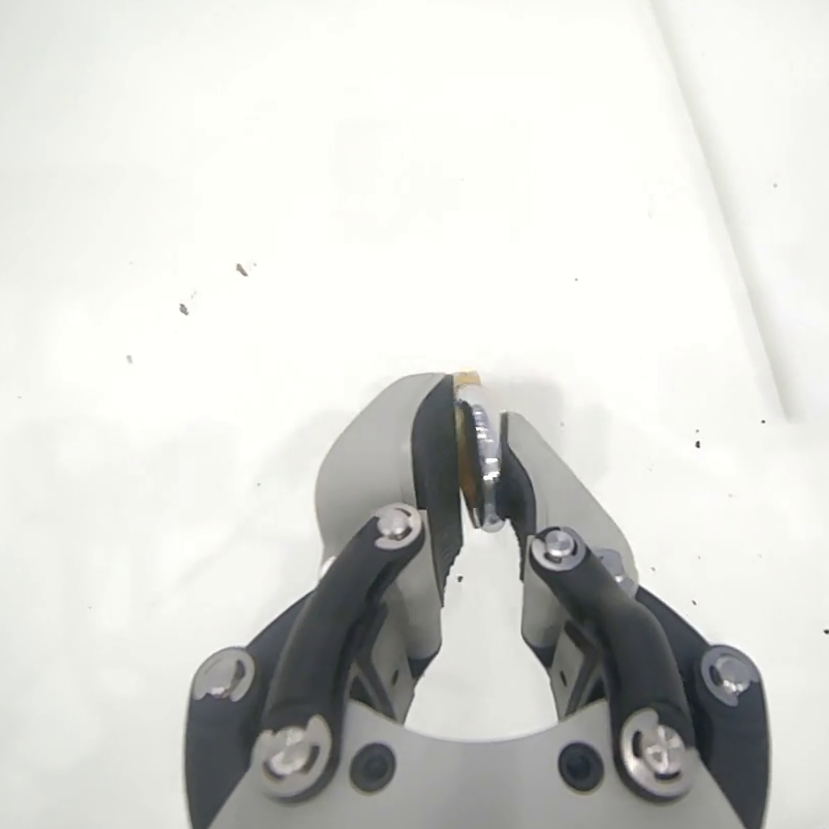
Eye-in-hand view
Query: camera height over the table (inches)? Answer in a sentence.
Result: The camera is 6.7 in above the table.
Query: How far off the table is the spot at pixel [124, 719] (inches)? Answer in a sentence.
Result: The spot at pixel [124, 719] is 0.0 in above the table.
